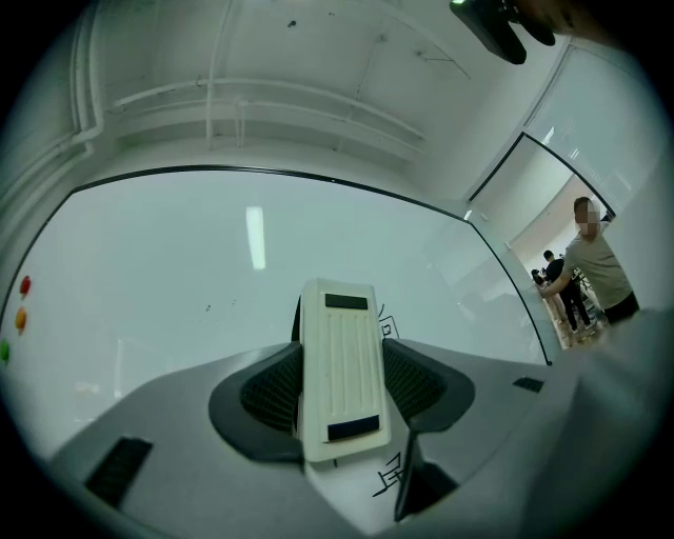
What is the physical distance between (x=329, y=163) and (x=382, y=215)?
4.717 feet

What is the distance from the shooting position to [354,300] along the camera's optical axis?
0.098 metres

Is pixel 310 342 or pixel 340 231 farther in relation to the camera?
pixel 340 231

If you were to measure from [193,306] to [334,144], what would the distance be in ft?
7.067

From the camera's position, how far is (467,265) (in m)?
0.276

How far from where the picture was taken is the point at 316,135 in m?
1.483

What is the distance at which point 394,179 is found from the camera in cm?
182.6

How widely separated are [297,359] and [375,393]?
0.050 m

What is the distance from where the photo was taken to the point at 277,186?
8.52 inches

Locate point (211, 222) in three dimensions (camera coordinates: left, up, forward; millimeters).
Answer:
(141, 49, 143)

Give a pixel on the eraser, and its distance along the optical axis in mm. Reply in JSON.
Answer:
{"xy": [340, 372], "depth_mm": 81}

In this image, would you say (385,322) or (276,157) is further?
(276,157)

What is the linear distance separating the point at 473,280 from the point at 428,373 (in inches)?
11.67

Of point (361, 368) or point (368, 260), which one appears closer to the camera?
point (361, 368)

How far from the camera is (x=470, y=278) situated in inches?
9.90

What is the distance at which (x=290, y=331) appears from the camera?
114 mm

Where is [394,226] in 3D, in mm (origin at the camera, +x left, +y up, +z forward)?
(-93, 68, 253)

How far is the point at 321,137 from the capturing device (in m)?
1.519
